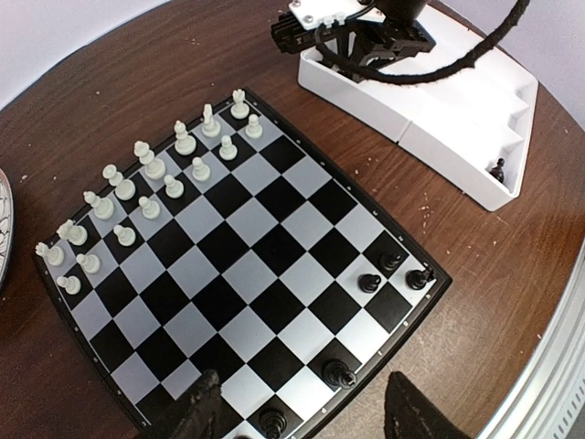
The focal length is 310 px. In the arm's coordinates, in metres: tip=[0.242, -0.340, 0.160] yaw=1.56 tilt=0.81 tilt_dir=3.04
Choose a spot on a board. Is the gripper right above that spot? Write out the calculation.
Board: pixel (236, 283)
Where the gripper would land: (286, 364)
Error right in the picture ≈ -0.040 m
Error up in the picture ≈ 0.061 m
Picture right, in the arm's axes = (cos(yaw), sin(yaw)) = (cos(1.56), sin(1.56)) = (0.011, 1.000)
Picture up, in the arm's axes = (-sin(yaw), cos(yaw)) = (-1.000, 0.011)
Move = error right * picture right + error up * picture up = -0.040 * (0.011, 1.000) + 0.061 * (-1.000, 0.011) = (-0.061, -0.039) m
New position = tip + move = (0.242, -0.340) + (-0.061, -0.039) = (0.181, -0.379) m
Length of the move = sqrt((-0.061)^2 + (-0.039)^2) = 0.072 m
Lined up (within 0.02 m)? 0.072 >= 0.02, so no
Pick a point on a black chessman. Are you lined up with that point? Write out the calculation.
Black chessman: pixel (417, 278)
Where the gripper would land: (286, 364)
Error right in the picture ≈ 0.103 m
Error up in the picture ≈ 0.064 m
Picture right, in the arm's axes = (cos(yaw), sin(yaw)) = (cos(1.56), sin(1.56)) = (0.011, 1.000)
Picture up, in the arm's axes = (-sin(yaw), cos(yaw)) = (-1.000, 0.011)
Move = error right * picture right + error up * picture up = 0.103 * (0.011, 1.000) + 0.064 * (-1.000, 0.011) = (-0.063, 0.104) m
New position = tip + move = (0.242, -0.340) + (-0.063, 0.104) = (0.179, -0.236) m
Length of the move = sqrt((-0.063)^2 + 0.104^2) = 0.122 m
Lined up (within 0.02 m)? 0.122 >= 0.02, so no
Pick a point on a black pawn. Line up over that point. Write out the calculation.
Black pawn: pixel (368, 283)
Where the gripper would land: (286, 364)
Error right in the picture ≈ 0.063 m
Error up in the picture ≈ 0.063 m
Picture right, in the arm's axes = (cos(yaw), sin(yaw)) = (cos(1.56), sin(1.56)) = (0.011, 1.000)
Picture up, in the arm's axes = (-sin(yaw), cos(yaw)) = (-1.000, 0.011)
Move = error right * picture right + error up * picture up = 0.063 * (0.011, 1.000) + 0.063 * (-1.000, 0.011) = (-0.062, 0.064) m
New position = tip + move = (0.242, -0.340) + (-0.062, 0.064) = (0.180, -0.276) m
Length of the move = sqrt((-0.062)^2 + 0.064^2) = 0.089 m
Lined up already (within 0.02 m)? 0.089 >= 0.02, so no
